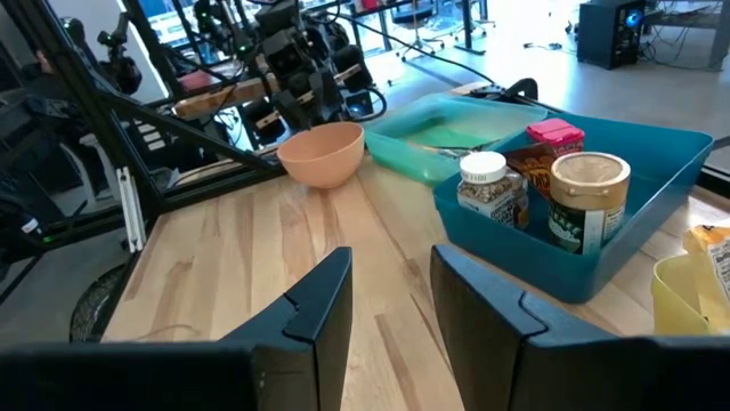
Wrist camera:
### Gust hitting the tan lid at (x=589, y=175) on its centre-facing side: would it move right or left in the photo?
Right.

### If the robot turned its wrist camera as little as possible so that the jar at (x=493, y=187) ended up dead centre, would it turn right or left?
Right.

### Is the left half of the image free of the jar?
Yes.

